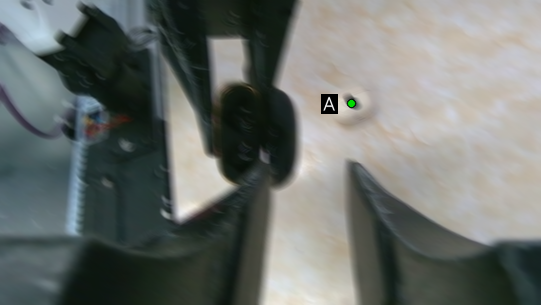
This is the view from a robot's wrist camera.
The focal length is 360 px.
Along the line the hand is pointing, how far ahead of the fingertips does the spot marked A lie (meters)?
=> 0.219 m
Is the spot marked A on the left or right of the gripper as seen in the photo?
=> right
